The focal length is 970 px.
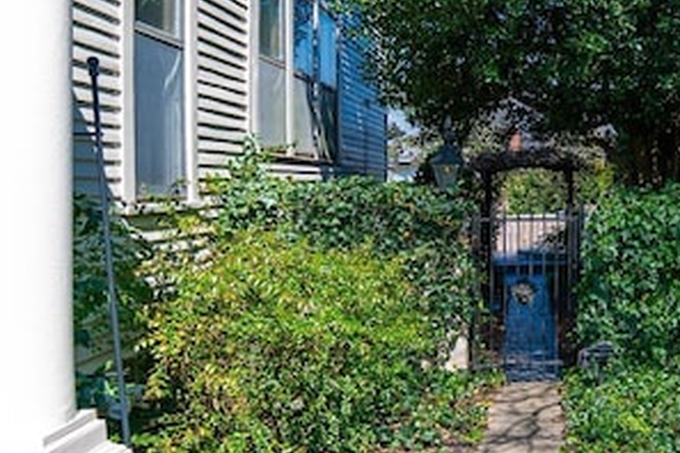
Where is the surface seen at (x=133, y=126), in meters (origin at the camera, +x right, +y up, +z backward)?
(-1.31, 0.64, -6.25)

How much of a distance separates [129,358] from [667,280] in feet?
13.9

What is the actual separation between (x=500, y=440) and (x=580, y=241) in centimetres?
277

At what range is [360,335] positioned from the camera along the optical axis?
6.15 meters

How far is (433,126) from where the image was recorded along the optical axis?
13485 mm

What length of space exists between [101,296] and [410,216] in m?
4.17

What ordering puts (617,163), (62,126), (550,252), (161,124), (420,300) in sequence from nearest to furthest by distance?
1. (62,126)
2. (161,124)
3. (420,300)
4. (550,252)
5. (617,163)

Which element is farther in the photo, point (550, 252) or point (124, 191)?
point (550, 252)

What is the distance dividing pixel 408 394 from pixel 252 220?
1.97 metres

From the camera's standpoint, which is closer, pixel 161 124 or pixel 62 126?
pixel 62 126

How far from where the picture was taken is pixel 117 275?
213 inches

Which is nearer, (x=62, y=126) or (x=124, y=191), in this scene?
(x=62, y=126)

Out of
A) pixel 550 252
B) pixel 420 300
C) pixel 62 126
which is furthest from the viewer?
pixel 550 252

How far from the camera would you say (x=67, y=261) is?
8.51 ft

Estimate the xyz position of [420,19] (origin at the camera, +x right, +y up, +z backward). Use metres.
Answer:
(0.77, 2.00, -9.33)

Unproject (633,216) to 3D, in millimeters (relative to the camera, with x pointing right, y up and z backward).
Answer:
(2318, 82, -7619)

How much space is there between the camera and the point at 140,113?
6411 mm

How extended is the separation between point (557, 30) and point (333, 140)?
3547mm

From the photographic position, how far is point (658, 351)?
25.0 feet

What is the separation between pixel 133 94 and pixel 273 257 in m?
1.38

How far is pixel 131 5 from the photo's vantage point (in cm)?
618

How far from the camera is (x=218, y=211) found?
7769 mm

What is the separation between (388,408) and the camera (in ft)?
21.7
